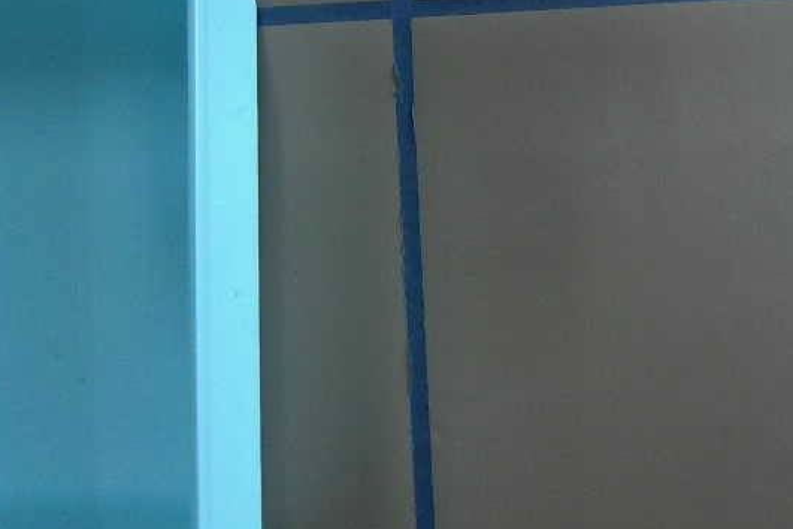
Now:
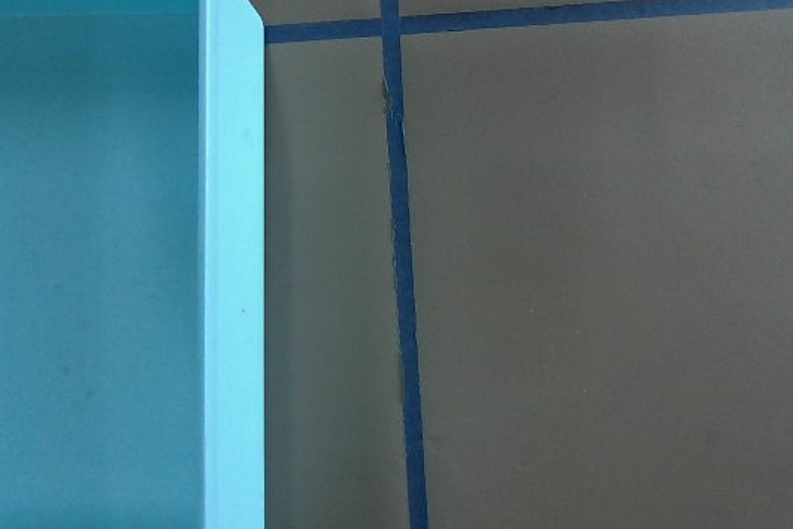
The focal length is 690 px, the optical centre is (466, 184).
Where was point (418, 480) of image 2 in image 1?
[425, 472]
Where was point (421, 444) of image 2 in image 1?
[429, 436]
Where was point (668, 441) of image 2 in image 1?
[680, 436]
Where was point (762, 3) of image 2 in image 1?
out of view
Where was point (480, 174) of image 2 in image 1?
[491, 161]
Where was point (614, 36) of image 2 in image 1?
[631, 22]
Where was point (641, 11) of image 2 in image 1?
out of view
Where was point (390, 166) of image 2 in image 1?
[400, 153]
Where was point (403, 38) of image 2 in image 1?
[414, 21]
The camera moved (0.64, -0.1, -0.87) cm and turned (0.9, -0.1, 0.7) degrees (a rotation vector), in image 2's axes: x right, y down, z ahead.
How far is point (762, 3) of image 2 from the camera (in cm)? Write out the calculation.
In image 1: out of view, so can't triangulate
Depth ≈ 38.0 cm
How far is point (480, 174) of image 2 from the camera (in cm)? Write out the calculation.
In image 1: (491, 161)
Lens distortion: small
With the camera's turn undone = (491, 161) rotated by (-0.9, 0.1, -0.7) degrees = (492, 172)
Parallax in x = 492 - 480 = 12 px
Pixels from centre = 492 - 466 = 26 px
Depth = (focal length · move right - pixels from centre · move ahead) / parallax = (690 · 0.64 - 26 · (-0.87)) / 12 = (441.6 - (-22.62)) / 12 = 464.22 / 12 = 38.7 cm
